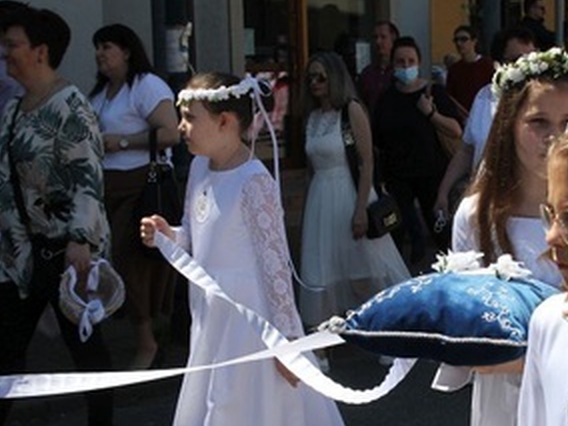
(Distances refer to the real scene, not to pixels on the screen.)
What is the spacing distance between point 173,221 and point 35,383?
141 inches

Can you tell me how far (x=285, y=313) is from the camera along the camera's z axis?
5.56 meters

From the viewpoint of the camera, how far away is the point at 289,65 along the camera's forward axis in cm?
1480

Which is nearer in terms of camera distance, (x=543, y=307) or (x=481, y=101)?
(x=543, y=307)

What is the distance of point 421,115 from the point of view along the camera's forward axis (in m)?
10.5

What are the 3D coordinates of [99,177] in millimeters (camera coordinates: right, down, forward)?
(-819, -157, 6627)

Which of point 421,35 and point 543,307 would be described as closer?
point 543,307

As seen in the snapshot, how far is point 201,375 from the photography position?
5.54 m

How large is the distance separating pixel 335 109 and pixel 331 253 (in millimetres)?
978

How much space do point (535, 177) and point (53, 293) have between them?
3.40m

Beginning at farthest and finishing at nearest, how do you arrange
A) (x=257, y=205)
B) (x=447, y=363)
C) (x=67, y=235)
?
(x=67, y=235), (x=257, y=205), (x=447, y=363)

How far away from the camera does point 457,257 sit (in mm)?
3768

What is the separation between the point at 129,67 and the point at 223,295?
3715mm

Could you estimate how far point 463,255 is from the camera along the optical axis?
3769 millimetres

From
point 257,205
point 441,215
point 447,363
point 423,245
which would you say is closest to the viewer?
point 447,363

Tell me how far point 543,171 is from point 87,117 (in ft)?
10.4

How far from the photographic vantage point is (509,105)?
3944mm

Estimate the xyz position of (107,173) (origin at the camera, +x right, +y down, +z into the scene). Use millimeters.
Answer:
(-1050, -234, 8878)

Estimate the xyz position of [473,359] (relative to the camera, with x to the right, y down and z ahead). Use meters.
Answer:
(0.46, 0.36, 3.49)

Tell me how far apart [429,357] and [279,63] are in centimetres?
1123

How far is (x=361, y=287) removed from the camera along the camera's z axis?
30.9 ft

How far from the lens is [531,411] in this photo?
2.76m

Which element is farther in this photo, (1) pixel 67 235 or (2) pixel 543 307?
(1) pixel 67 235
